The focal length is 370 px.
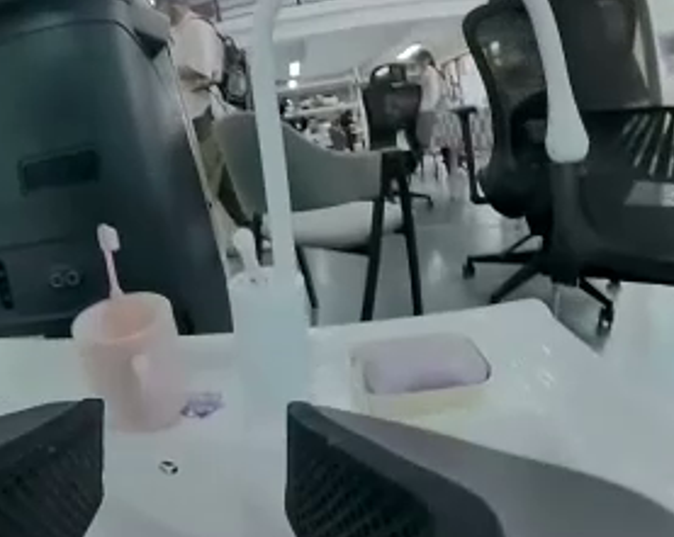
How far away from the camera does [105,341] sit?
217 mm

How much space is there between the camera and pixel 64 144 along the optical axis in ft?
1.245

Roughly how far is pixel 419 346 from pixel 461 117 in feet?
4.281

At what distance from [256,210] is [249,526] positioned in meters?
0.845

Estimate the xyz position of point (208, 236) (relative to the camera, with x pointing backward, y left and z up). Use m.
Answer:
(-0.702, 0.251, 0.062)

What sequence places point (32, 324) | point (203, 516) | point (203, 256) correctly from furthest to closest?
point (203, 256)
point (32, 324)
point (203, 516)

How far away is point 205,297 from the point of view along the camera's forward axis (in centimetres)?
61.0

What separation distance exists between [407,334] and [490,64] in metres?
1.041

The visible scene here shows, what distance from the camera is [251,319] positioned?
251mm

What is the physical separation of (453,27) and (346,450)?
6532mm

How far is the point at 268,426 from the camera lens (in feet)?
0.889

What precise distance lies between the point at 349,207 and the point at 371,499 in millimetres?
909

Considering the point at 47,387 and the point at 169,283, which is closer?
the point at 47,387

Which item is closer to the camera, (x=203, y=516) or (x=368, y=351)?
(x=203, y=516)

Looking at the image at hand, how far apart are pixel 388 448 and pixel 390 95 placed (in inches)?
113.47

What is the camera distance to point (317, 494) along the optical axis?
83 mm

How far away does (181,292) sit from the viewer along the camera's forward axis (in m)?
0.531

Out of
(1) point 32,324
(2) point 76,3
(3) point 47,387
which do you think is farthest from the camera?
(1) point 32,324

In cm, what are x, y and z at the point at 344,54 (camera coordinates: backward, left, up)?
(-516.1, -27.5, 314.4)

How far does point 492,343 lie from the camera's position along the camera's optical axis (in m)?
0.327

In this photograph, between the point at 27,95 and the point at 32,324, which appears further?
the point at 32,324

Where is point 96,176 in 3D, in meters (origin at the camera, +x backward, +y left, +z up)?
(-0.409, 0.314, 0.124)

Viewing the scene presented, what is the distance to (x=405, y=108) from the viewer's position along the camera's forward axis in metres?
2.733
